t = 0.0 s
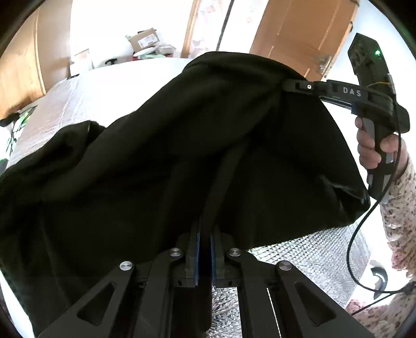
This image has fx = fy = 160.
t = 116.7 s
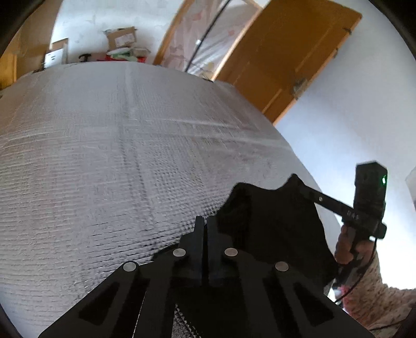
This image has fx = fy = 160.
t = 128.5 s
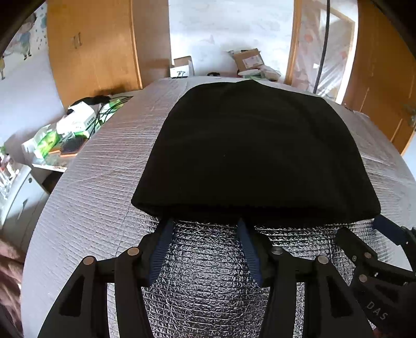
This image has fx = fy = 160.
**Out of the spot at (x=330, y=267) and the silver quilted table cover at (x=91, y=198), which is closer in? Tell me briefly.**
Looks like the spot at (x=330, y=267).

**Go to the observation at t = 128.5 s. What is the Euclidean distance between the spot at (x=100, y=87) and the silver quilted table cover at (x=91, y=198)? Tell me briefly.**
Best guess: 98.4 cm.

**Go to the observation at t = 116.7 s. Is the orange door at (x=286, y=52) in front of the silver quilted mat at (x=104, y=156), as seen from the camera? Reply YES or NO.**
NO

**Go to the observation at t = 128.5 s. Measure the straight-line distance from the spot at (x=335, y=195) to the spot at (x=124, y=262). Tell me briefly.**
About 15.9 cm.

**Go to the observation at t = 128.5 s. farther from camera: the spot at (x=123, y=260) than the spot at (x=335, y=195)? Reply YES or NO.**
NO

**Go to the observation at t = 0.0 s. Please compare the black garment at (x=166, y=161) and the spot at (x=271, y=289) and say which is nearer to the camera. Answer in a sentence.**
The spot at (x=271, y=289) is closest.

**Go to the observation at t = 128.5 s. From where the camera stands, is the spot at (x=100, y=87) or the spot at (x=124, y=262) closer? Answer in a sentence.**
That would be the spot at (x=124, y=262).

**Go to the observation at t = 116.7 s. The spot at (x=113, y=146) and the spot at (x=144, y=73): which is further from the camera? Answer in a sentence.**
It would be the spot at (x=144, y=73).

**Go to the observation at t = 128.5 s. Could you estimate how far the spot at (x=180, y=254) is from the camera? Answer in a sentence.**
Its depth is about 11.5 cm.

